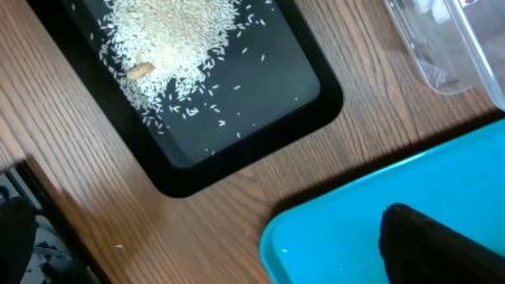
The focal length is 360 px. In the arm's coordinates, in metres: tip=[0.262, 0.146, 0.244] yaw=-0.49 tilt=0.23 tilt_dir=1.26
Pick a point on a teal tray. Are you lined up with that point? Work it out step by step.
Teal tray: at (484, 182)
Where the gripper would land: (219, 63)
Error right in the picture ≈ 0.261 m
Error up in the picture ≈ -0.113 m
Picture right, in the arm's axes = (cos(yaw), sin(yaw)) = (cos(-0.49), sin(-0.49)) = (0.882, -0.471)
Picture up, in the arm's axes = (-sin(yaw), cos(yaw)) = (0.471, 0.882)
Move = error right × picture right + error up × picture up = 0.261 × (0.882, -0.471) + (-0.113) × (0.471, 0.882) = (0.177, -0.223) m
New position = tip + move = (0.262, 0.146) + (0.177, -0.223) = (0.439, -0.077) m
Length of the move = √(0.177² + (-0.223)²) = 0.285 m
Lined up (within 0.02 m)? 0.285 ≥ 0.02, so no
